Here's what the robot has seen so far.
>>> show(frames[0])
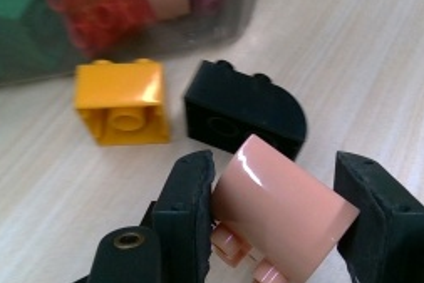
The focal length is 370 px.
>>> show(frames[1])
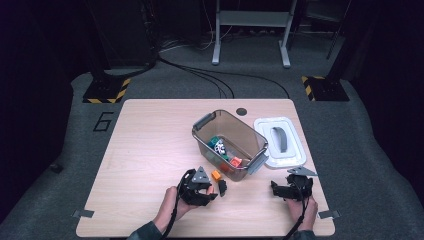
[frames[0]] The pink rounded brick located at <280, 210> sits 9 cm from the camera.
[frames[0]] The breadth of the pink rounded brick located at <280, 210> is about 3 cm.
